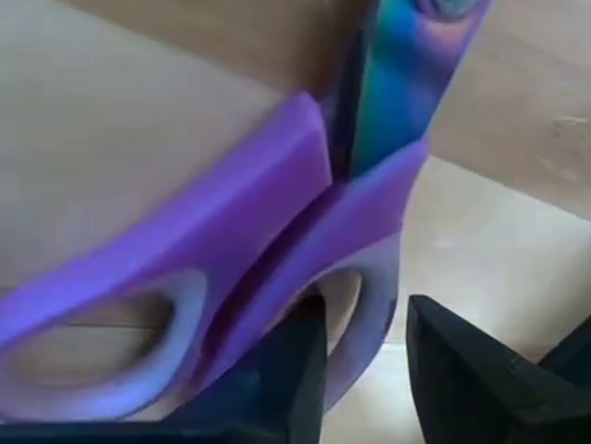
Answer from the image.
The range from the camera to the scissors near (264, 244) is 0.083 meters.
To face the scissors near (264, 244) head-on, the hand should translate 0.019 meters to the left and 0.024 meters up.
